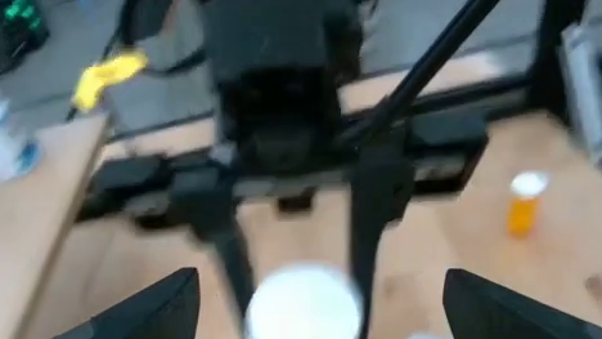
Input: To bring the white cap near (x=302, y=315) to the small orange bottle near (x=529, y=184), is the motion to the right or to the left in the image?
Output: Right.
Input: With the white cap near (x=302, y=315) as the reference, is the small orange bottle down or up on screen?
Output: Up.
Input: The small orange bottle stays put while the white cap near (x=302, y=315) is moved to it. Is that move closer to the camera or farther from the camera?
Output: Farther.
